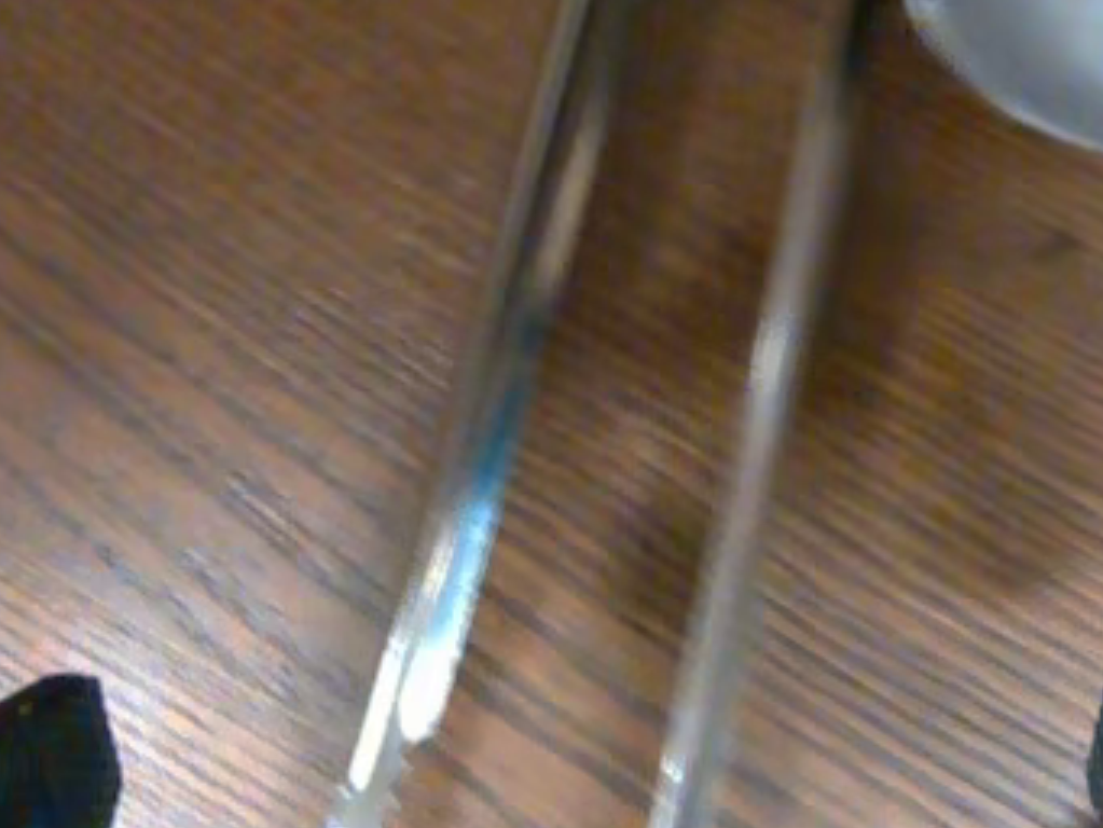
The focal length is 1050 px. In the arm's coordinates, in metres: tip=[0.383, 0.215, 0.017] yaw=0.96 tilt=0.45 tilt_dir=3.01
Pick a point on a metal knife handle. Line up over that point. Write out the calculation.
Metal knife handle: pixel (726, 609)
Where the gripper would land: (656, 631)
Offset right in the image ≈ 0.009 m
Offset up in the image ≈ 0.004 m
Image right, in the arm's axes = (cos(yaw), sin(yaw)) = (cos(0.96), sin(0.96)) = (0.574, 0.819)
Image up, in the arm's axes = (-sin(yaw), cos(yaw)) = (-0.819, 0.574)
Move = offset right * image right + offset up * image up = 0.009 * (0.574, 0.819) + 0.004 * (-0.819, 0.574) = (0.002, 0.010) m
Goal = tip + move = (0.383, 0.215) + (0.002, 0.010) = (0.385, 0.225) m
Distance to move = sqrt(0.002^2 + 0.010^2) = 0.010 m
Lined up before moving (within 0.02 m)? 0.010 < 0.02, so yes
